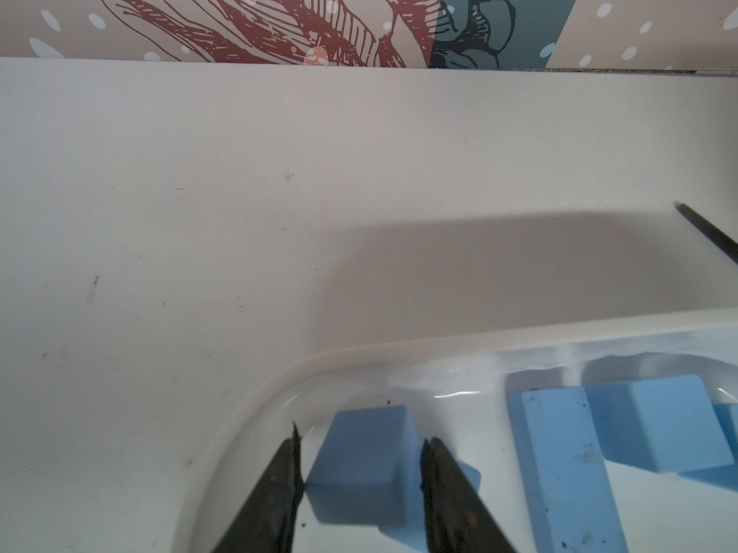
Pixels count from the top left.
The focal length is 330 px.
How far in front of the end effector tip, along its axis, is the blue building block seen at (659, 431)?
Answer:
0.022 meters
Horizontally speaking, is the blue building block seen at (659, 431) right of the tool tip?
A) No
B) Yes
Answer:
B)
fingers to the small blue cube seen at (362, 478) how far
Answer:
0.016 meters
